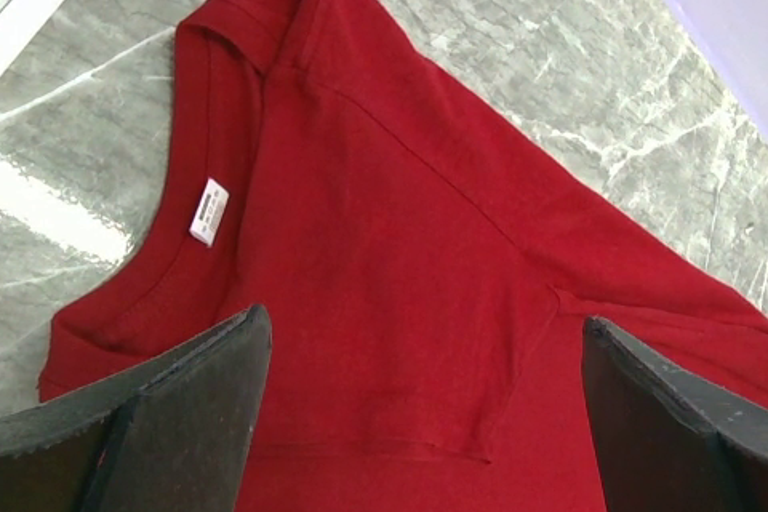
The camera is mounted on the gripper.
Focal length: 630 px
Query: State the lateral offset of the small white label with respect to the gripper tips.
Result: 4.0 in left, roughly.
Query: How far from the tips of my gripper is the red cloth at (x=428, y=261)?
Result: Distance is 8.2 in.
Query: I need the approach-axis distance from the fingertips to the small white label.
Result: 4.6 in or so.
